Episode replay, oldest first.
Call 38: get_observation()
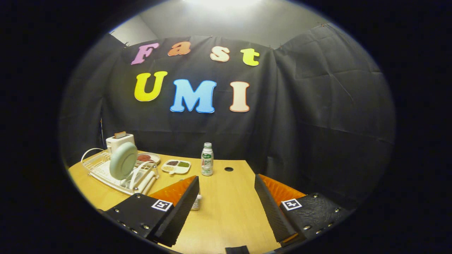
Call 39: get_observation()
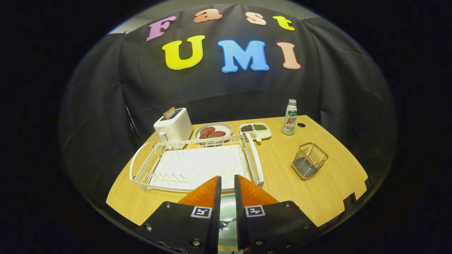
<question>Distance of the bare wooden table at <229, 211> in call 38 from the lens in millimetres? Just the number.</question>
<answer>311</answer>
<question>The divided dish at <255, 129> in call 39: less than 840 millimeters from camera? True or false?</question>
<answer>true</answer>
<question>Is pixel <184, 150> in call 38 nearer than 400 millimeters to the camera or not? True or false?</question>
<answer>false</answer>
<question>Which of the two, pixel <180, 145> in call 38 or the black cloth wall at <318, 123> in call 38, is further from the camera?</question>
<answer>pixel <180, 145> in call 38</answer>
